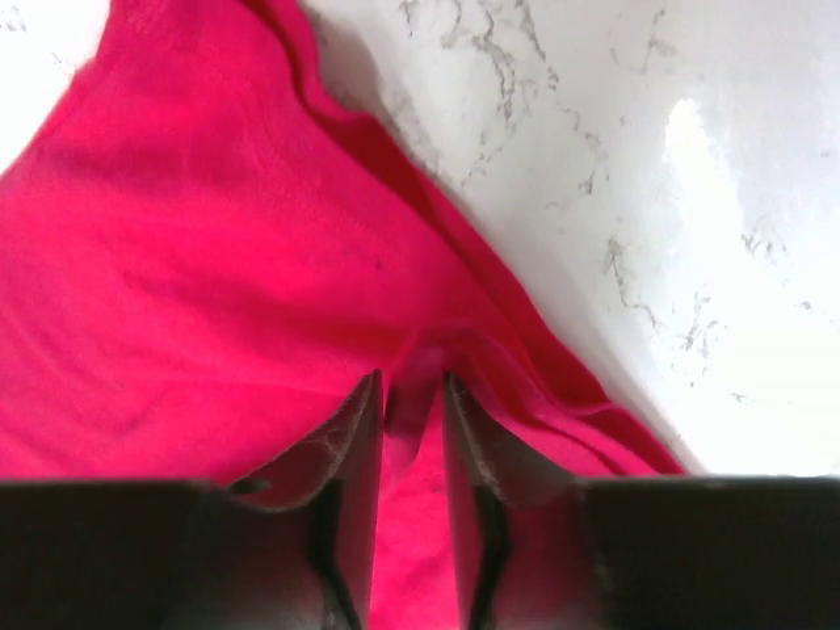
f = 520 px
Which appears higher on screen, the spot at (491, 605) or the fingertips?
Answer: the fingertips
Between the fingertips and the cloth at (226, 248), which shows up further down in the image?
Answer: the fingertips
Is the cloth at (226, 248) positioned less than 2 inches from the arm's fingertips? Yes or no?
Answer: no
